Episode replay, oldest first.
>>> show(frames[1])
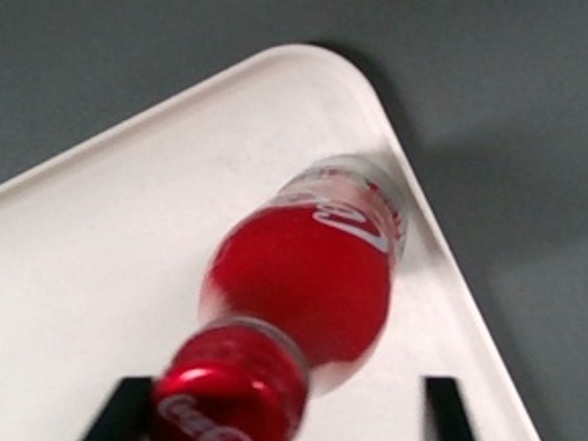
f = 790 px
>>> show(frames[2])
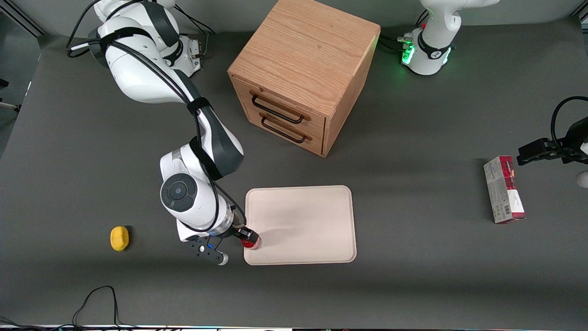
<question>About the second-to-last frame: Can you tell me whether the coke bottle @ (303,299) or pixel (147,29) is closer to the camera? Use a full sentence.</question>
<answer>Of the coke bottle @ (303,299) and pixel (147,29), the camera is closer to the coke bottle @ (303,299).</answer>
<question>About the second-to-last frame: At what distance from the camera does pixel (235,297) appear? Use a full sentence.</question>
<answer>Pixel (235,297) appears at a camera distance of 17.8cm.</answer>
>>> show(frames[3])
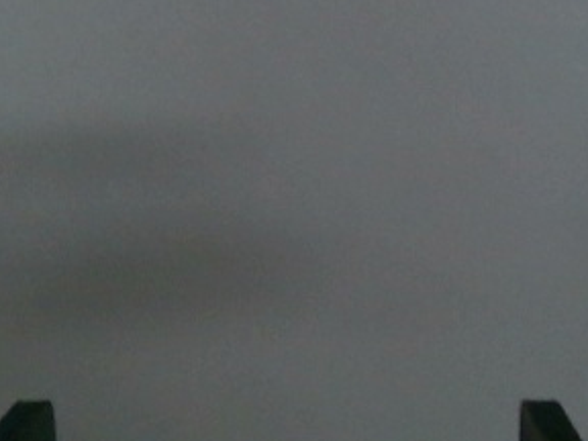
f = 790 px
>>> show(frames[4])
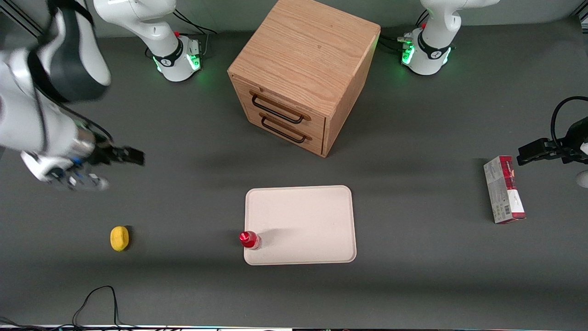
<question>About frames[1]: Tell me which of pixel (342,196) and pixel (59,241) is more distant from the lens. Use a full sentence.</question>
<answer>Looking at pixel (342,196) and pixel (59,241), the one further back is pixel (59,241).</answer>
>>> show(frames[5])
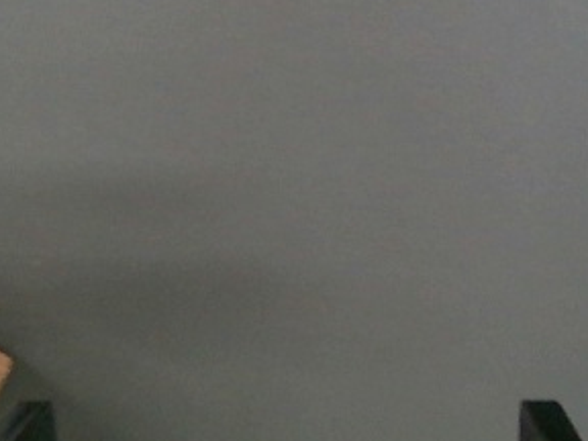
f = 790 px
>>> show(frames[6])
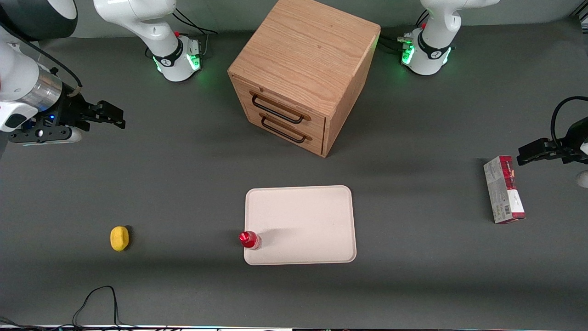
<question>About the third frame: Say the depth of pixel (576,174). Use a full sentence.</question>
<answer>The estimated depth of pixel (576,174) from the camera is 47.3cm.</answer>
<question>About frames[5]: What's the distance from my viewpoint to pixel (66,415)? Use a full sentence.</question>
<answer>Relative to the camera, pixel (66,415) sits at a depth of 63.8cm.</answer>
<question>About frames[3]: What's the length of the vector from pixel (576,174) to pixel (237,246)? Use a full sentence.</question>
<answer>The distance from pixel (576,174) to pixel (237,246) is 21.3cm.</answer>
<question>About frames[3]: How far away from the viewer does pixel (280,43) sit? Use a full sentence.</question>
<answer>Pixel (280,43) is at a depth of 45.1cm.</answer>
